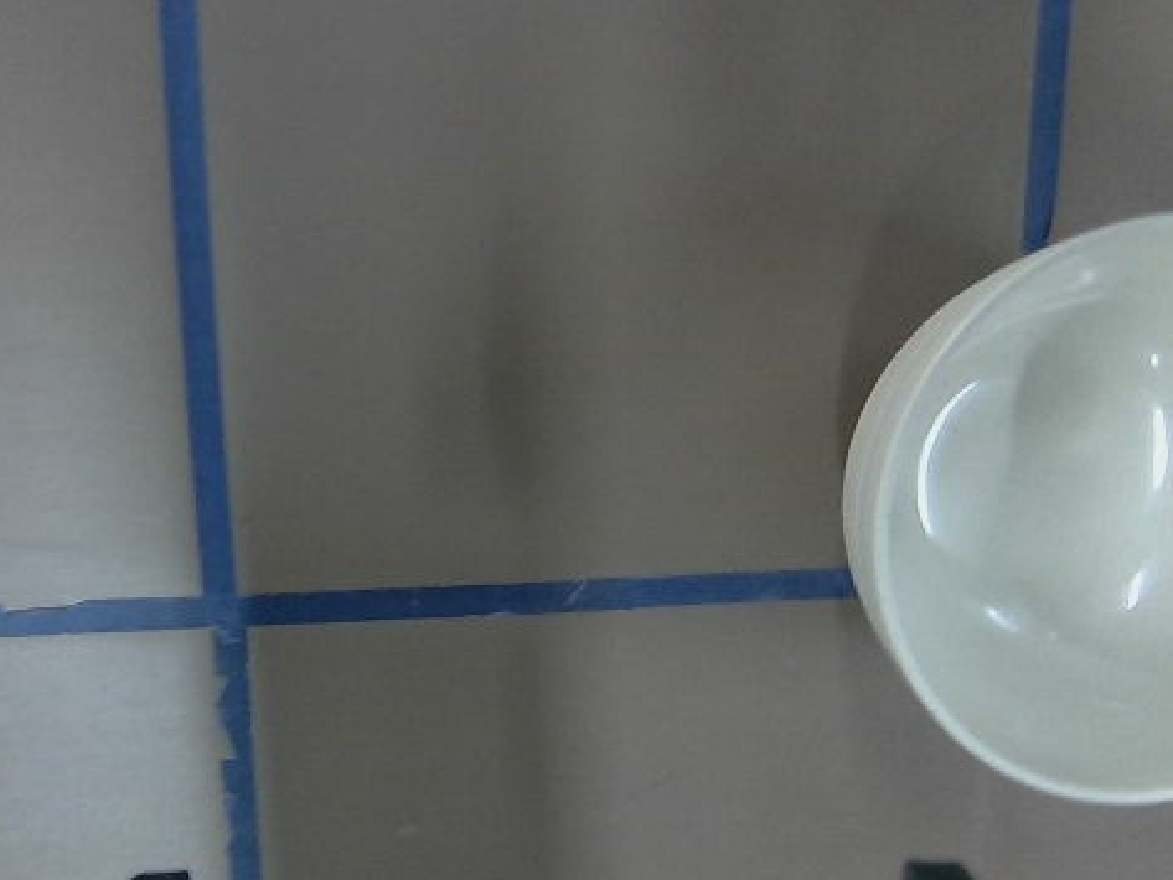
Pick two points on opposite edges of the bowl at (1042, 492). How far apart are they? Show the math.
Actual size ≈ 13.5 cm
Edge pixels: (1040, 251), (1040, 789)
Size in pixels = 789 - 251 = 538 px
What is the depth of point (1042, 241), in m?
0.340
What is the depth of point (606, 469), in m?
0.340
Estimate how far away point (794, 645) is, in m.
0.356
